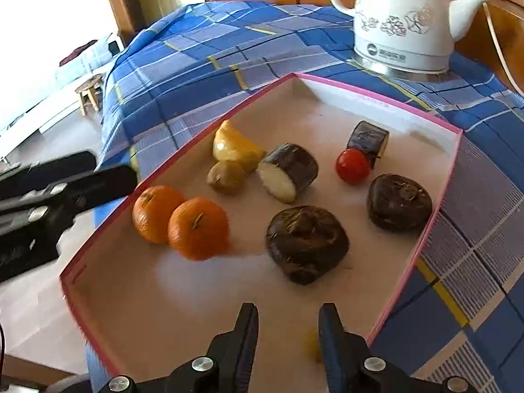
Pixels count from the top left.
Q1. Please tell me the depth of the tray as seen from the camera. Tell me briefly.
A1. Around 0.167 m.

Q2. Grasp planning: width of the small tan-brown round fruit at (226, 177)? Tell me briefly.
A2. Close to 0.028 m.

